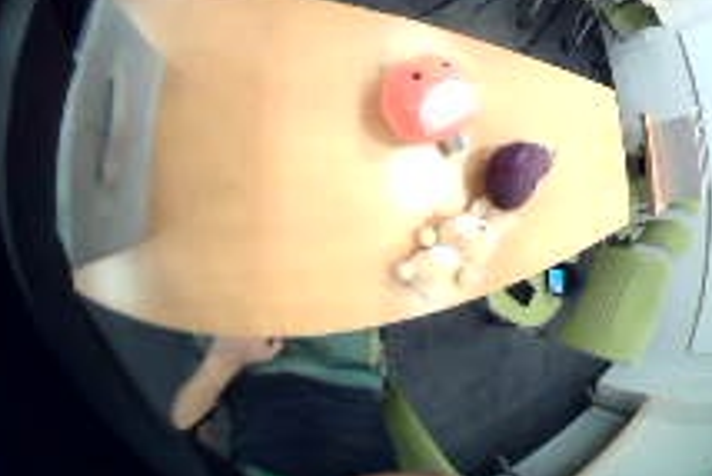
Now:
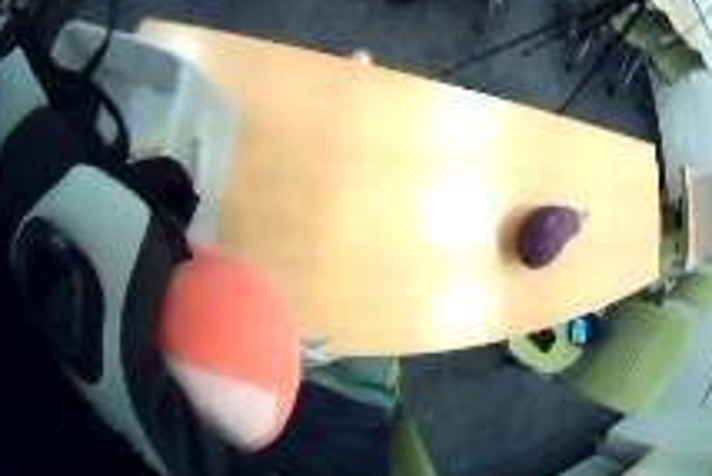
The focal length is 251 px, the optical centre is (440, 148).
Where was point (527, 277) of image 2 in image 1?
[500, 223]
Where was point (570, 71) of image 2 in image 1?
[522, 27]
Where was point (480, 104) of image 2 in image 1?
[434, 36]
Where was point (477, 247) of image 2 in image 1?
[443, 192]
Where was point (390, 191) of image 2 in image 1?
[337, 133]
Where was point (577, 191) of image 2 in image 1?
[544, 131]
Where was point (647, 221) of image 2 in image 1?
[615, 164]
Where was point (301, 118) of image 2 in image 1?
[228, 57]
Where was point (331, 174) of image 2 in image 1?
[264, 118]
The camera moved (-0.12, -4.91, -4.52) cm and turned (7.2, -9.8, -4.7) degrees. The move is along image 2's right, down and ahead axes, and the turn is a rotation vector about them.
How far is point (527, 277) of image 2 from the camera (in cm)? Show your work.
Match in image 1: (500, 223)
Lens distortion: too large to triangulate
Depth by eye ≈ 40.5 cm
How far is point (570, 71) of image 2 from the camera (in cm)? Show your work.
Match in image 1: (522, 27)
Lens distortion: too large to triangulate
Depth by eye ≈ 159.9 cm
